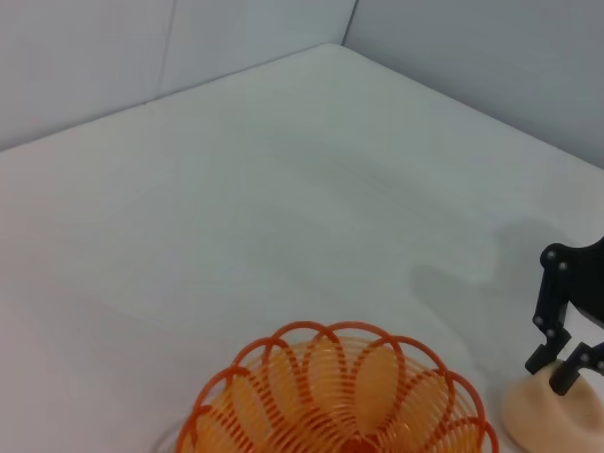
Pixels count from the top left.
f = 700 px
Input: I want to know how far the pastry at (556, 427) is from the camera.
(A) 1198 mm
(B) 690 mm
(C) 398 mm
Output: (C)
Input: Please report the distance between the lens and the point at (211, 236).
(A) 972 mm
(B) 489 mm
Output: (B)
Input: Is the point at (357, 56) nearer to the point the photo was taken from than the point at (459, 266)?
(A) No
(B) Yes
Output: (A)
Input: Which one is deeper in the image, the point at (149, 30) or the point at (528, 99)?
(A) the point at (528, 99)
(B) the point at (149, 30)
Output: (A)
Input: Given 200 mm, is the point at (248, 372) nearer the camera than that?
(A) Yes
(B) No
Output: (B)
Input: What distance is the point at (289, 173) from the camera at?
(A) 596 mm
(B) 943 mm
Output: (A)
